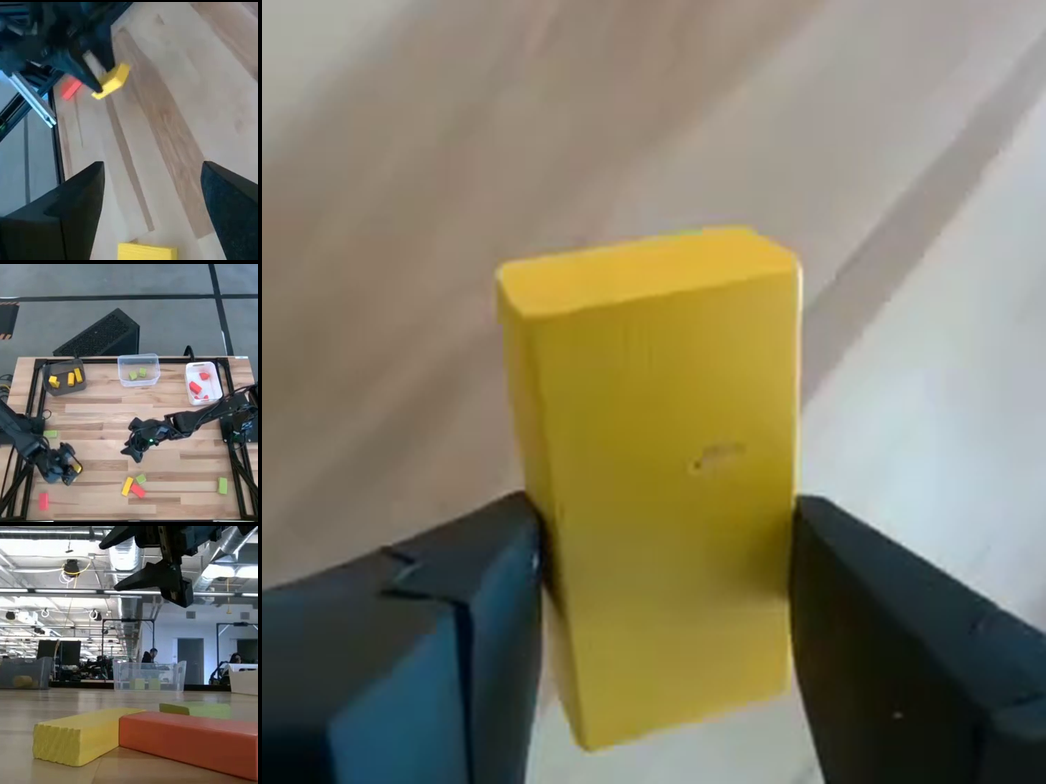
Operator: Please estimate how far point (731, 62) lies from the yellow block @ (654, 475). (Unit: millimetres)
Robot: 102 mm
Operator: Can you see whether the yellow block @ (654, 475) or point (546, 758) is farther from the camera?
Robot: point (546, 758)
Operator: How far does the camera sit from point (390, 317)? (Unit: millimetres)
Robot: 139 mm
